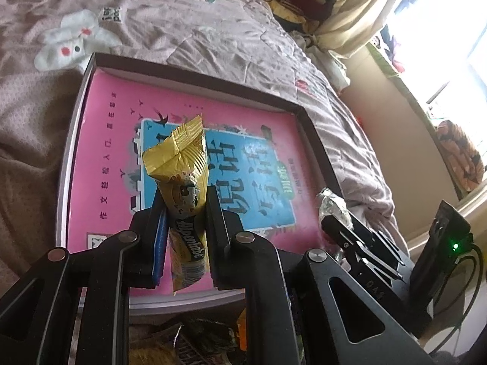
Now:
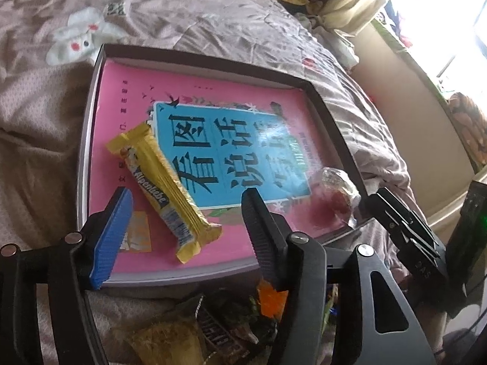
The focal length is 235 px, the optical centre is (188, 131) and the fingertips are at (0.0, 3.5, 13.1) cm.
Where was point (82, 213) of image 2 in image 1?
[61, 233]
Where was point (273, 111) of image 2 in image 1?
[263, 135]
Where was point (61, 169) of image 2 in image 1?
[41, 185]
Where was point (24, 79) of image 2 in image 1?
[9, 84]
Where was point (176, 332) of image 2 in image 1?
[153, 358]
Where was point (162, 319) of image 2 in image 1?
[139, 346]
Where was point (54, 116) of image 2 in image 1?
[37, 128]
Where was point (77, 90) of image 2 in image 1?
[63, 100]
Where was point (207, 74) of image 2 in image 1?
[198, 92]
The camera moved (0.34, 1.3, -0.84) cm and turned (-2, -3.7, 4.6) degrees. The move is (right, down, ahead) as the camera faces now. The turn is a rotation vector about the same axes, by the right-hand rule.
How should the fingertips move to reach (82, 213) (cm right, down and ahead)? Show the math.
In image 1: (61, 233)
Lens distortion: too large to triangulate
Depth by eye: about 13.8 cm
Right of the camera: about -7.1 cm
Down from the camera: about 5.4 cm
Offset = (right, down, depth) - fingertips = (-7.1, 5.4, 13.8) - (0.0, 3.5, 13.1) = (-7.1, 1.9, 0.7) cm
Between the fingers? no
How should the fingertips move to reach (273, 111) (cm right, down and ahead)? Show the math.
In image 1: (263, 135)
Lens distortion: small
With the camera's turn undone = (263, 135) rotated by (2, 3.7, -4.6) degrees = (280, 120)
Parallax in y = 120 - 111 = 9 px, too small to triangulate
Depth by eye: about 29.3 cm
Right of the camera: about 11.0 cm
Down from the camera: about -2.6 cm
Offset = (right, down, depth) - fingertips = (11.0, -2.6, 29.3) - (0.0, 3.5, 13.1) = (11.0, -6.1, 16.2) cm
Between the fingers? no
